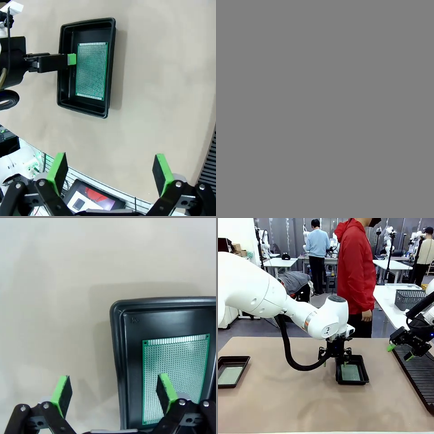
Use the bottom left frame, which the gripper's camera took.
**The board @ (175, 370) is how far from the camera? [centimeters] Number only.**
16.9

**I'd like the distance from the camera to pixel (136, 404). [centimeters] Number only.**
17.8

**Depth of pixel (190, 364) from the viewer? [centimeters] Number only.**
16.7

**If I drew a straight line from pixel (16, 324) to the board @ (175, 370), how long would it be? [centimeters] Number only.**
18.7

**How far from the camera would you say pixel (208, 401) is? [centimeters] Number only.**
8.5

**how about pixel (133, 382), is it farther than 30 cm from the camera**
No

